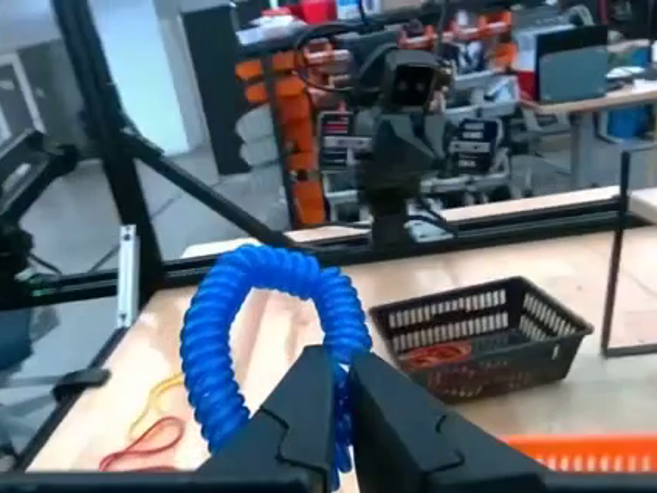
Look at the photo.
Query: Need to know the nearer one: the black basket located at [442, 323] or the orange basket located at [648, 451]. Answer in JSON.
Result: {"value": "orange basket"}
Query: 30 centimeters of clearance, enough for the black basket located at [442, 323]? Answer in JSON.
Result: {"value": true}
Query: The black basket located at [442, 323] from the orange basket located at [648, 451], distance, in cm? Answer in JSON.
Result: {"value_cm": 22.4}
